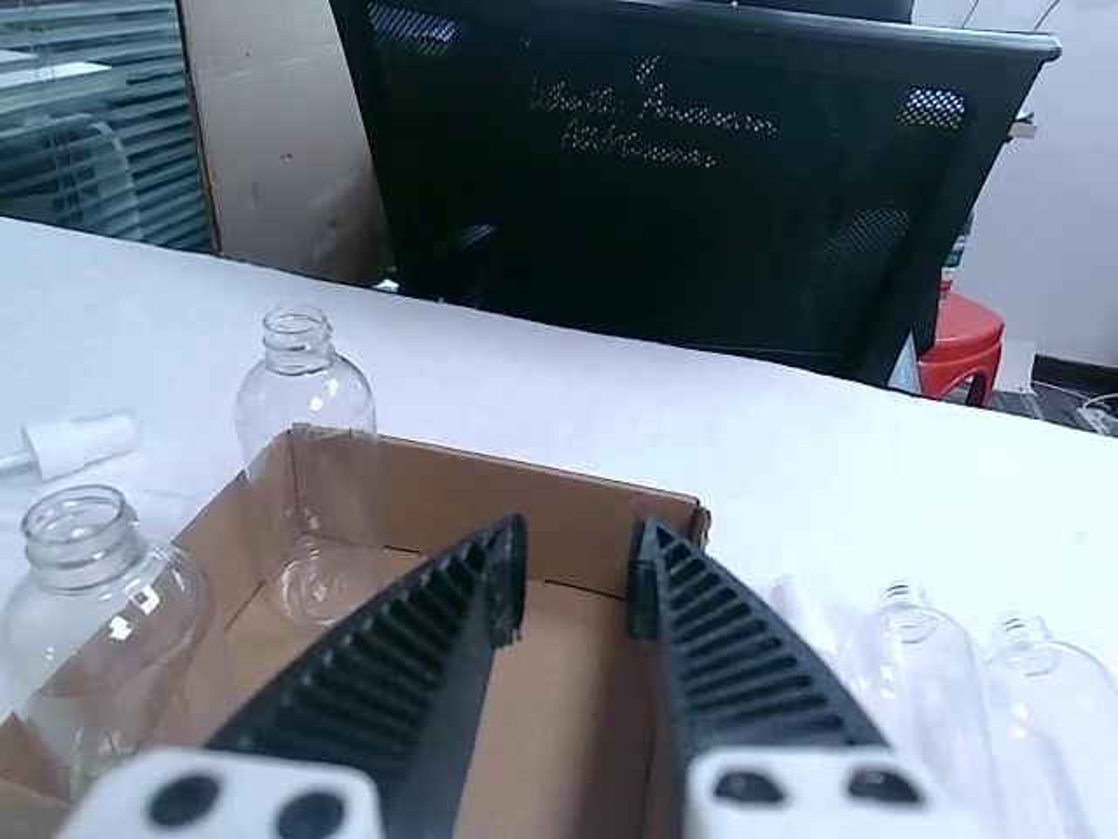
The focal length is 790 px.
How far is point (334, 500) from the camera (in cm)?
28.5
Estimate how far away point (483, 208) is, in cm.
67.9
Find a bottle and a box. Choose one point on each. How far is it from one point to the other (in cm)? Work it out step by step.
Bottle: pixel (304, 411), depth ~ 26.0 cm
Box: pixel (565, 764), depth ~ 27.5 cm
Difference in the image plane ~ 15.0 cm
Depth difference = 27.5 - 26.0 = 1.5 cm
Total distance = sqrt(difference in the image plane**2 + depth difference**2) = sqrt(15.0**2 + 1.5**2) = 15.1 cm
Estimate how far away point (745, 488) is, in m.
0.422
